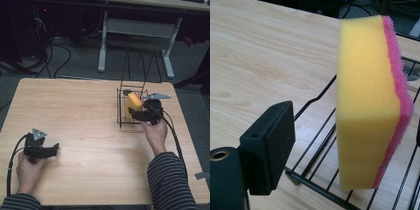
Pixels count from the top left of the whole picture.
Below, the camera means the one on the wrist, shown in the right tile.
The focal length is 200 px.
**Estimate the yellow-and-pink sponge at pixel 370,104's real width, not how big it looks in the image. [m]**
Measured across, the yellow-and-pink sponge at pixel 370,104 comes to 0.030 metres.

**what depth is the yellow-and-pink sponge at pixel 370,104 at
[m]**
From the viewpoint of this photo, the yellow-and-pink sponge at pixel 370,104 is 0.076 metres away.

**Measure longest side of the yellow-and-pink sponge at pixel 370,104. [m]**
Tip to tip, the yellow-and-pink sponge at pixel 370,104 measures about 0.115 metres.

